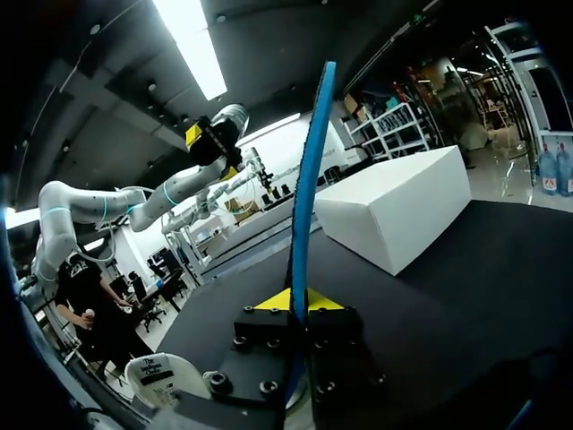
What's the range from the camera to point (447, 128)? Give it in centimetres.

226.0cm

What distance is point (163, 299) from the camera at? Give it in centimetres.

354.1cm

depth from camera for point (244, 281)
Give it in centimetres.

60.8cm

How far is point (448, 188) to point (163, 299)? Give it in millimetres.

5391mm

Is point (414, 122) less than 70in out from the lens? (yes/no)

no

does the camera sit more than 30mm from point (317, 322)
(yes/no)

yes

